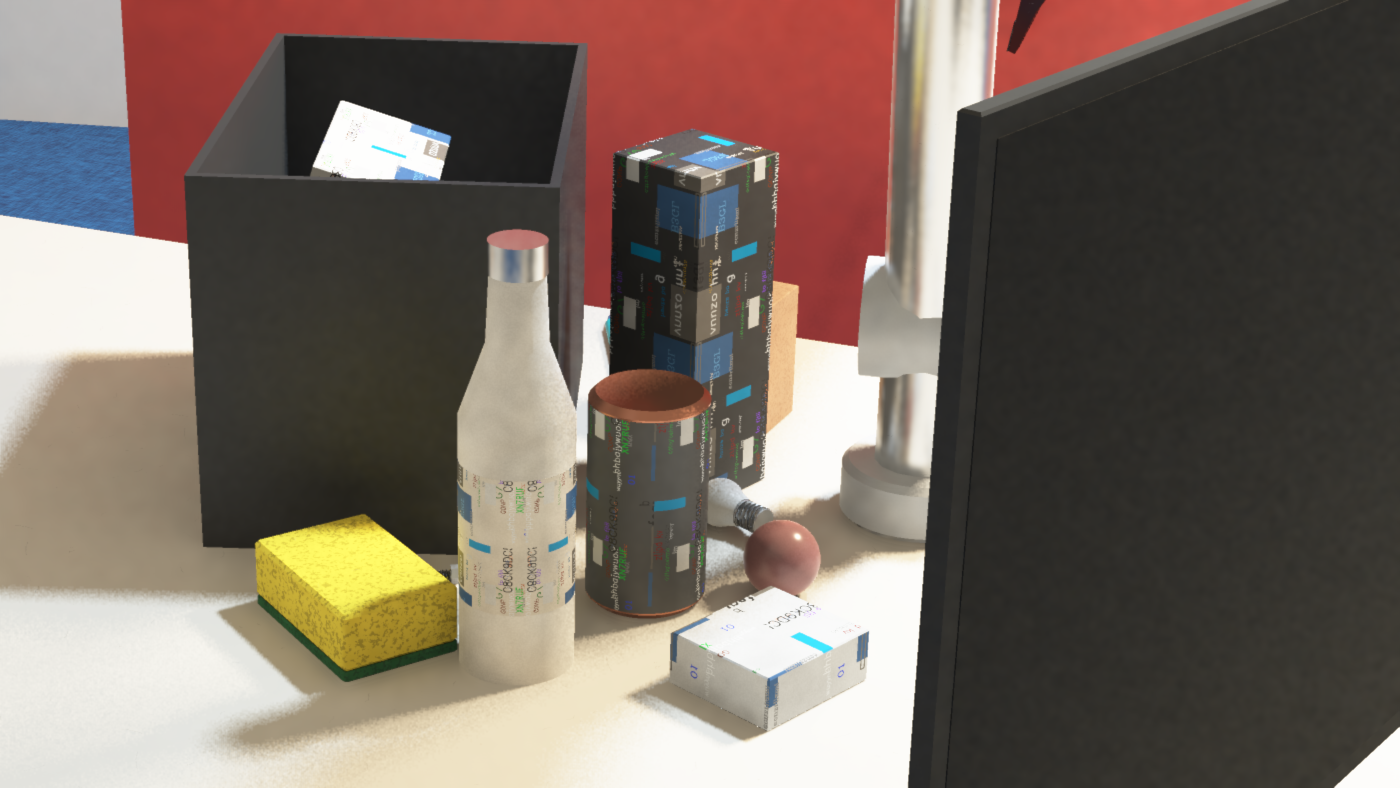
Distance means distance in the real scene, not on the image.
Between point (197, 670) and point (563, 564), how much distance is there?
19.8 centimetres

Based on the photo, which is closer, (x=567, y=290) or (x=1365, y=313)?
(x=1365, y=313)

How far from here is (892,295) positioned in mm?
1407

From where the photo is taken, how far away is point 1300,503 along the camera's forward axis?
0.945m

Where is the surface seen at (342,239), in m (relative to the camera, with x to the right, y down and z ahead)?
(-0.192, -0.083, 1.339)

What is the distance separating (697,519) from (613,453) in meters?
0.062

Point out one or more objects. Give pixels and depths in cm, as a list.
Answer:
- bulb (734,507): 143.5 cm
- box (699,280): 141.3 cm

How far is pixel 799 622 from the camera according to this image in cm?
128.5

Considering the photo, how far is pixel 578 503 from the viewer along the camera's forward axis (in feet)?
4.853

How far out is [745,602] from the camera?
130.4 centimetres

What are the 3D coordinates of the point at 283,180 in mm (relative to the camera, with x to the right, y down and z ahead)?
(-222, -114, 1326)

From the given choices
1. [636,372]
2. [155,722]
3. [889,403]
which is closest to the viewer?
[155,722]

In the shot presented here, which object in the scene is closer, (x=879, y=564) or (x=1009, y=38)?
(x=879, y=564)

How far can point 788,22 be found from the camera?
6.461 ft

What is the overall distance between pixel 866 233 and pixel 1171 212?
1.225m

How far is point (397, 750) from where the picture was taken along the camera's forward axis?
1214 mm

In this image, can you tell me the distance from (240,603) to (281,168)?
1.193 feet

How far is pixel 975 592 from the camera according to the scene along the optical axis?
2.466ft
